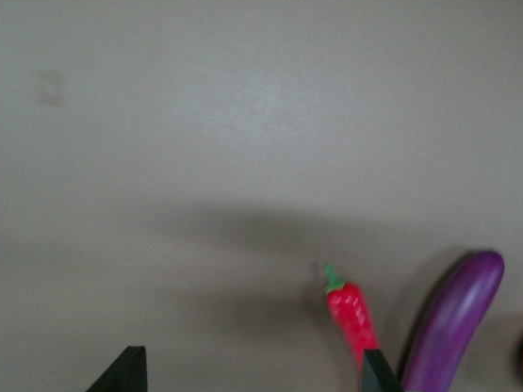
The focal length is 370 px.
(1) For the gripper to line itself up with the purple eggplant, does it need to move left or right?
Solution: right
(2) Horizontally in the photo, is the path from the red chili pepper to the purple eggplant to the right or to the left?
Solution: right
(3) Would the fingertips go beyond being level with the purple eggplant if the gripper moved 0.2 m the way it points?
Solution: Yes.
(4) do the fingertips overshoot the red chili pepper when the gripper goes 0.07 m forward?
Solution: No.
